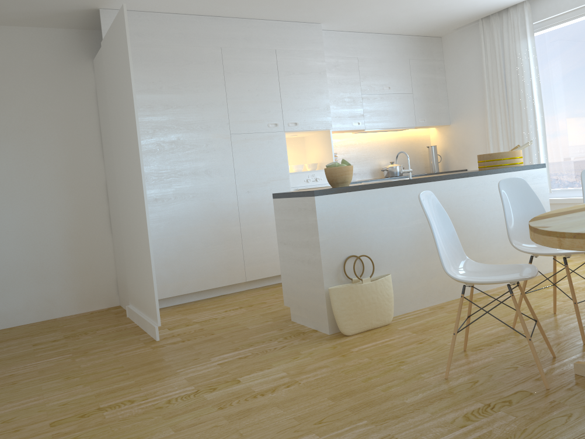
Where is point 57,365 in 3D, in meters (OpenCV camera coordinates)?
(-1.52, 0.94, 3.41)

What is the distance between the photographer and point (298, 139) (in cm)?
604

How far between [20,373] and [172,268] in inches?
64.4

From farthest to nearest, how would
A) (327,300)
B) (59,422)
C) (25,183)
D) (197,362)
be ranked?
(25,183)
(327,300)
(197,362)
(59,422)

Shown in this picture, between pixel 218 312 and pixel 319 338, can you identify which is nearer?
pixel 319 338

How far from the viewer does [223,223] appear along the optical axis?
498 centimetres

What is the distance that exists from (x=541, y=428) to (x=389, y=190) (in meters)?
1.96

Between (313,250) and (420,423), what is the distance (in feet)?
4.99

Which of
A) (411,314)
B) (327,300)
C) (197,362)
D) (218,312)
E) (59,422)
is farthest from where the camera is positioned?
(218,312)

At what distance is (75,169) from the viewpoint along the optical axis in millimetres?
4883

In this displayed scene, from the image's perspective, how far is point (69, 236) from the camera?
4869mm

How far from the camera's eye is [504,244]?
4.25m

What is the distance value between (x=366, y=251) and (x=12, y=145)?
3.34 meters

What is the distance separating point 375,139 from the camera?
661cm

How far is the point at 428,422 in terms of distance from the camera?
213 centimetres

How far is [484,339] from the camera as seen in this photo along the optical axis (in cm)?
303

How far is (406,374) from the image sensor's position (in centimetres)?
264

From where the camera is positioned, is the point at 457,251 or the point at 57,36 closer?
the point at 457,251

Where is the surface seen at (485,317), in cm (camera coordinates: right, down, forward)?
(126, 64, 344)

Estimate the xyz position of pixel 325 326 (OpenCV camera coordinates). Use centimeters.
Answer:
(22, 70, 346)

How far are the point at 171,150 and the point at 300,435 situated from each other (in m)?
3.20

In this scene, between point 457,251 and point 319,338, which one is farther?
point 319,338

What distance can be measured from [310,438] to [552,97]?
4916 mm
